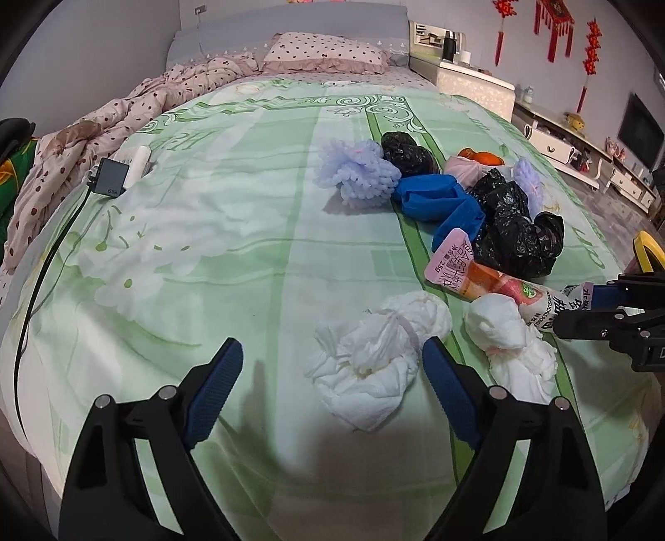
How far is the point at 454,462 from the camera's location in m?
0.092

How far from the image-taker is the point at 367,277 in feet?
0.578

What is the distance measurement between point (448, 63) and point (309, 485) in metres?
1.448

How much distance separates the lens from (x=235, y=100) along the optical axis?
531mm

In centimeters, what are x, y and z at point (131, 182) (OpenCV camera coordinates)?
(-33.5, -14.5, 30.4)

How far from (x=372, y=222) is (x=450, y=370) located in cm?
16.1

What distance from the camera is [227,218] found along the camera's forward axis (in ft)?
0.774

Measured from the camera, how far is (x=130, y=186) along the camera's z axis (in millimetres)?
303

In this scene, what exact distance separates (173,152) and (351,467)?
49.6cm

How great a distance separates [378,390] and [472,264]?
0.323 ft

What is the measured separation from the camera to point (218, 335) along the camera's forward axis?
0.149 m

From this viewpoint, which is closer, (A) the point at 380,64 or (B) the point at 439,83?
(B) the point at 439,83

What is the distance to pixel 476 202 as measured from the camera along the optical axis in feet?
0.667

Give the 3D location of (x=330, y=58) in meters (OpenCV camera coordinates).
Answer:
(-0.020, -1.243, 1.117)

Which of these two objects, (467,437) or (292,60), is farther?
(292,60)

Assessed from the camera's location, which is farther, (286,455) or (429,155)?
(429,155)

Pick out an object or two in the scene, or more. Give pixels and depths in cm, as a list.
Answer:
- smooth green floral bedspread (208, 258): 19.5 cm

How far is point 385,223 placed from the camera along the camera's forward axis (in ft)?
0.730
